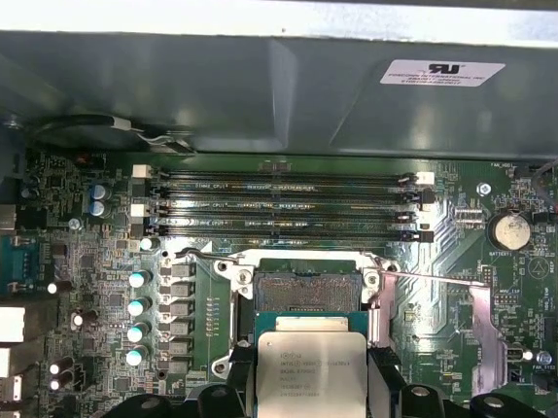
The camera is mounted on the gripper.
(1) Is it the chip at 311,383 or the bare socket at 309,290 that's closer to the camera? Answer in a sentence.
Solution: Comparing the chip at 311,383 with the bare socket at 309,290, the nearer to the camera is the chip.
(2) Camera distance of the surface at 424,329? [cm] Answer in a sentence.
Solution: The z-distance from the camera to the surface at 424,329 is 21.3 cm.
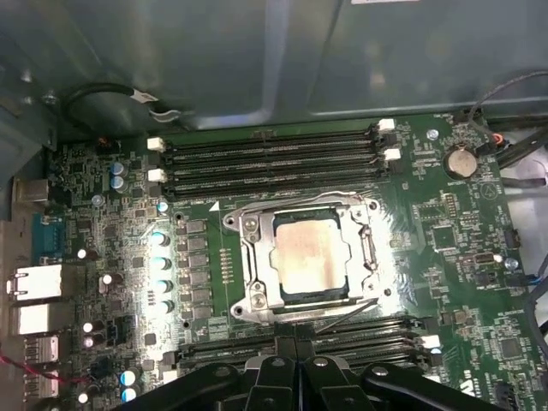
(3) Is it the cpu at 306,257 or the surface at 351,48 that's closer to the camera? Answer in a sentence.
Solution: Comparing the cpu at 306,257 with the surface at 351,48, the nearer to the camera is the surface at 351,48.
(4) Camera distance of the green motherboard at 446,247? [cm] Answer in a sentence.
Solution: The z-distance from the camera to the green motherboard at 446,247 is 22.7 cm.
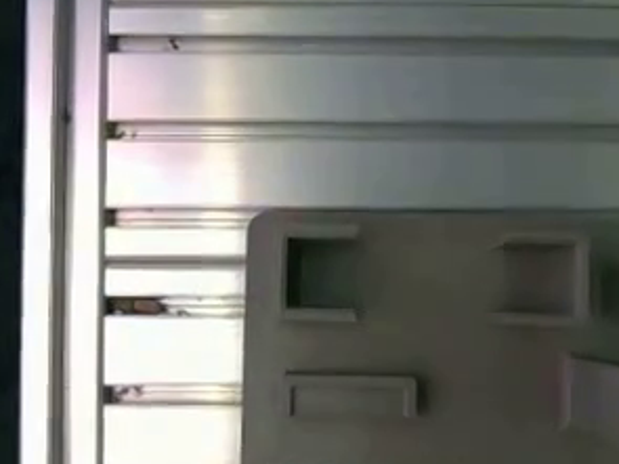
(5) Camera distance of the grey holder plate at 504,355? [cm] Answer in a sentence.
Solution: The z-distance from the camera to the grey holder plate at 504,355 is 36.4 cm.
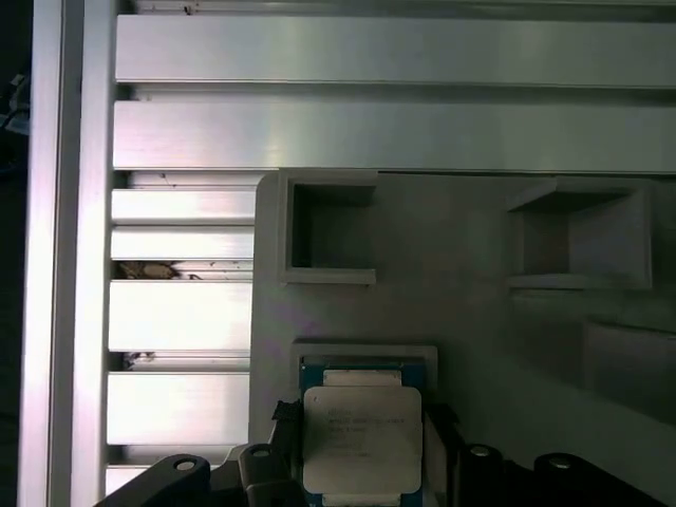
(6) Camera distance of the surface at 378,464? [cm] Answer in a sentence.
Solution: The z-distance from the camera to the surface at 378,464 is 14.5 cm.
